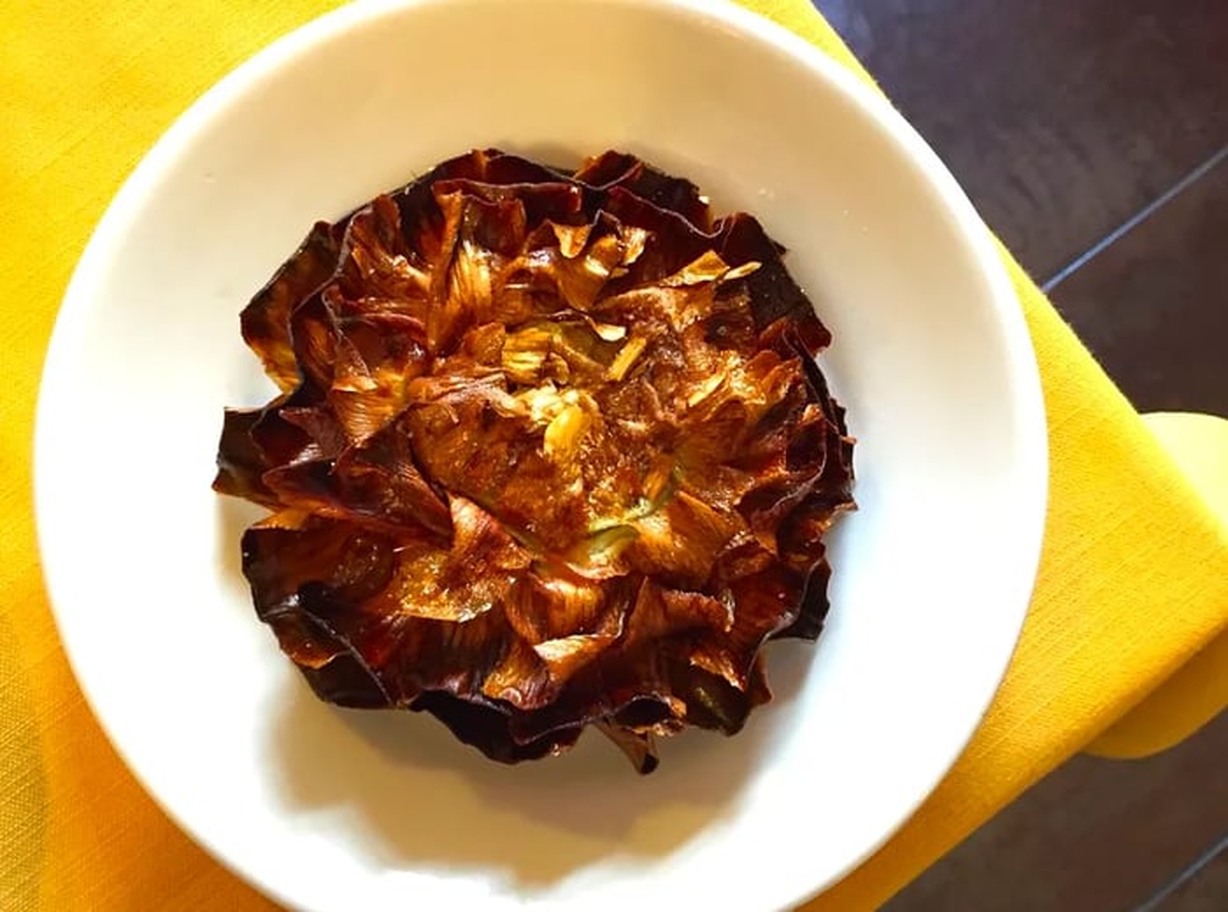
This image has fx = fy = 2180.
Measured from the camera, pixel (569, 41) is 0.483 m away.
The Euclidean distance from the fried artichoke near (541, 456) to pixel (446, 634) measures 0.041 m.
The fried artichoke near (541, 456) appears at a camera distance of 0.438 m.
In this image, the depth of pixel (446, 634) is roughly 0.444 m.
